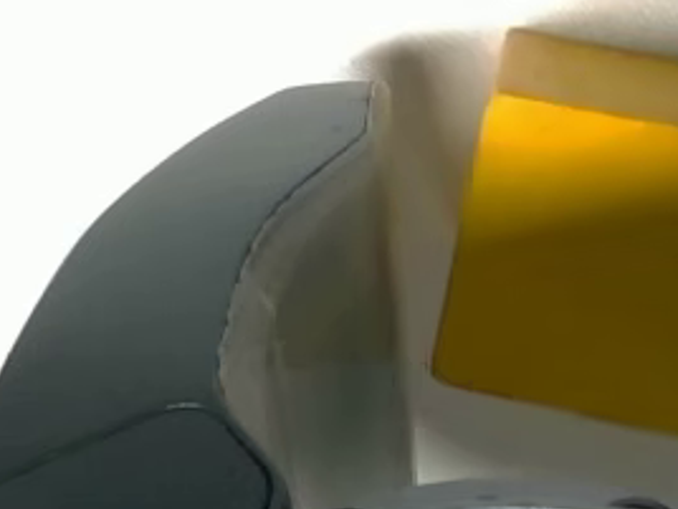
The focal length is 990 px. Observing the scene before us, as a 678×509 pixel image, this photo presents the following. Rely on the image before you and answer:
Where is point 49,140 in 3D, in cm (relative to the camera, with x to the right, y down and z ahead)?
(-5.0, -2.0, 17.3)

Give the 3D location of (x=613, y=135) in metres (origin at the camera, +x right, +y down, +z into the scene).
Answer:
(0.030, -0.013, 0.107)

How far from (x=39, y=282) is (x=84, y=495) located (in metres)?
0.119

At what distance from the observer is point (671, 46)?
14.2cm

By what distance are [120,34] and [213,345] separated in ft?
0.311

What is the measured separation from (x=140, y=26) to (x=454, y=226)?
6.1 centimetres

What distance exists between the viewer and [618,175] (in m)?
0.108

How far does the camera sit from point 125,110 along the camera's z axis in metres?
0.167

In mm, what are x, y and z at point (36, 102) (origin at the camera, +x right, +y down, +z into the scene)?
(-52, -26, 170)

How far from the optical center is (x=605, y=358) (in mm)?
115

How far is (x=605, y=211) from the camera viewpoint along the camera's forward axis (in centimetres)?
11.0

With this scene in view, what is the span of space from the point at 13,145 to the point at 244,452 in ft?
0.387

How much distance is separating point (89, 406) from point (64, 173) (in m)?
0.104

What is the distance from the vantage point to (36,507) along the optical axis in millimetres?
71

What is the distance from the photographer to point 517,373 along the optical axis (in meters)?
0.118

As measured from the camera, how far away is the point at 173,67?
162mm

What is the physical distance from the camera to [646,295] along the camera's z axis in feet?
0.368
